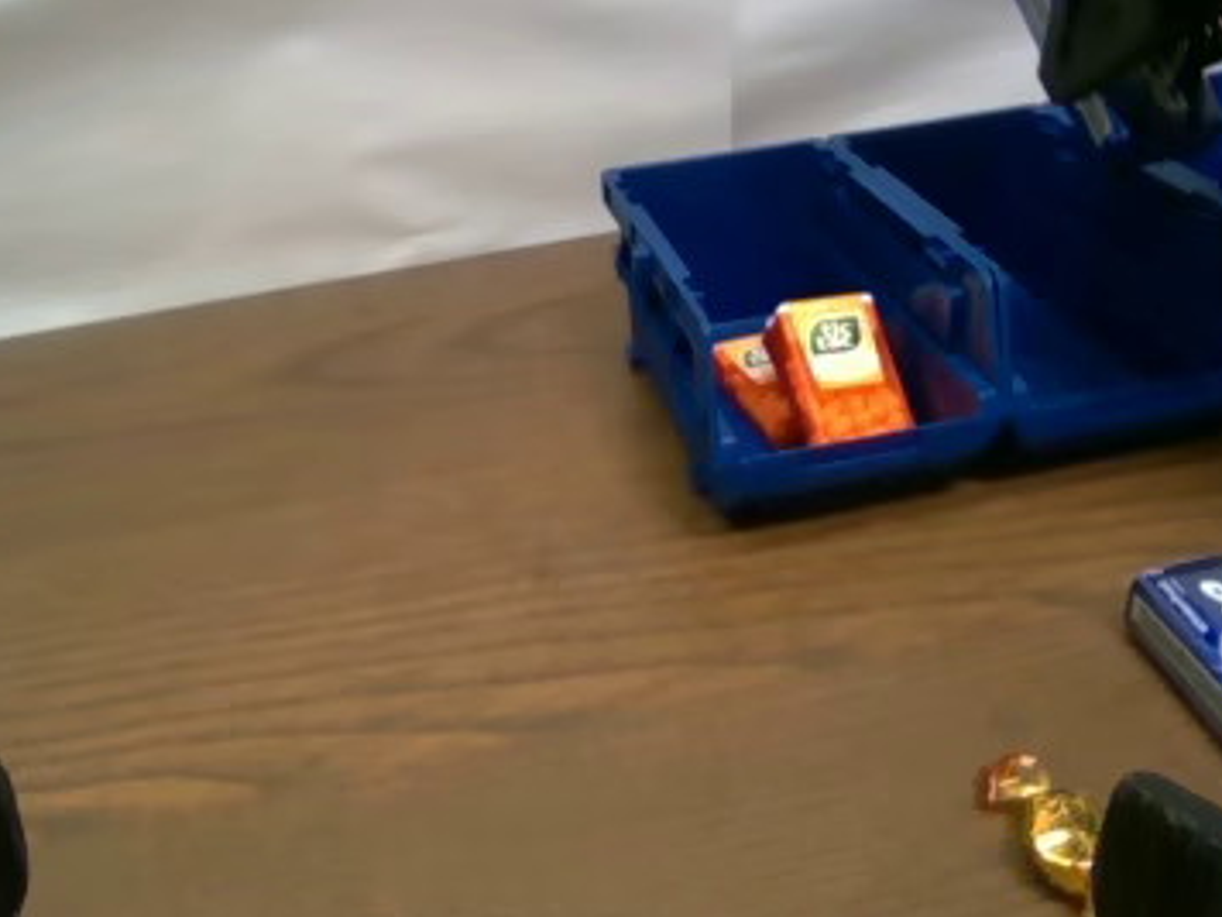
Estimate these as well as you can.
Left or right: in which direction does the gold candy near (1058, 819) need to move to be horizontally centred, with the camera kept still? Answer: left
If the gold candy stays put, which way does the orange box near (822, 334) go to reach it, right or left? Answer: right
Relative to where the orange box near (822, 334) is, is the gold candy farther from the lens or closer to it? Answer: closer
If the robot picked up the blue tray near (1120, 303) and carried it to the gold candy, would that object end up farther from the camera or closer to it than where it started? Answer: closer
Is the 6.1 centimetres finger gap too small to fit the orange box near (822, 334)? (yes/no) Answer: no
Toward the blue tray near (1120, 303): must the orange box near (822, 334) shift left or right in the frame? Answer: right
